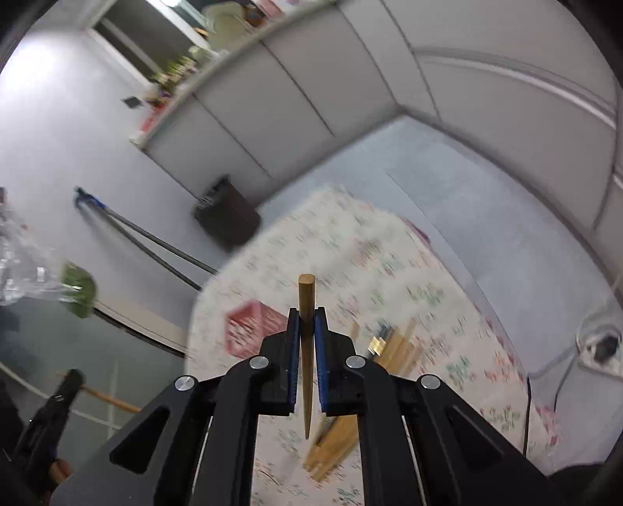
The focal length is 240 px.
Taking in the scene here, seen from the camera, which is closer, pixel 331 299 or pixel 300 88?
pixel 331 299

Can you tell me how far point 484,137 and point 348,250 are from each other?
65.3 centimetres

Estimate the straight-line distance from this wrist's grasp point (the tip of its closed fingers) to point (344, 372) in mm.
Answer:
53

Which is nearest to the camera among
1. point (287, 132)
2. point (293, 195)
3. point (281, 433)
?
point (281, 433)

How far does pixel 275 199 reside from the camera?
1319mm

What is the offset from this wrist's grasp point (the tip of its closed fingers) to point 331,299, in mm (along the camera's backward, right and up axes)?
(-269, 40, -35)

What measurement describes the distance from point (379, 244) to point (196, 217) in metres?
0.978

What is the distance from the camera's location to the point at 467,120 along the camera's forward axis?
1.926 ft

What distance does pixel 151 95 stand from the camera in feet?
3.657

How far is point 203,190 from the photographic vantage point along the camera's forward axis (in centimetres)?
122.9

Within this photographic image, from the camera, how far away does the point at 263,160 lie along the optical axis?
118.2 centimetres

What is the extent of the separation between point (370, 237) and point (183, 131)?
1098 millimetres

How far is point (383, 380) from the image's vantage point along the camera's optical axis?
0.226ft

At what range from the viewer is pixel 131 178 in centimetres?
82.8

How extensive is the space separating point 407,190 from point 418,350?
67.7 centimetres

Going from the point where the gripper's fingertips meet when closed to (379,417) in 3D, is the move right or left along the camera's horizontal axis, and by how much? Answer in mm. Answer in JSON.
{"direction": "right", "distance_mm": 19}

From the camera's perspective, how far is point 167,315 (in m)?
0.729

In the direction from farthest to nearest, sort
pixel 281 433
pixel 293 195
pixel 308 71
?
pixel 293 195 → pixel 308 71 → pixel 281 433

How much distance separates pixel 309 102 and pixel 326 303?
3.377ft

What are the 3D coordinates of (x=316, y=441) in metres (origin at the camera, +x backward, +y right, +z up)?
(-0.264, 0.013, -0.261)

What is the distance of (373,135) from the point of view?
113.0 centimetres

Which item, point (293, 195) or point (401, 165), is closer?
point (401, 165)

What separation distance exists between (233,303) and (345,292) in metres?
0.282

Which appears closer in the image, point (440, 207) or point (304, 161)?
point (440, 207)

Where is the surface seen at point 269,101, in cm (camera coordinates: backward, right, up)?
(-96.1, -18.2, 74.6)

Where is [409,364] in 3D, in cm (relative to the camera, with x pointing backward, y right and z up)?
(-26.6, 13.1, -13.9)

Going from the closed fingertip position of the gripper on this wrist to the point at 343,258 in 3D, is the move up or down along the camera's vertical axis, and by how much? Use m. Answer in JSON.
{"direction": "up", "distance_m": 0.034}
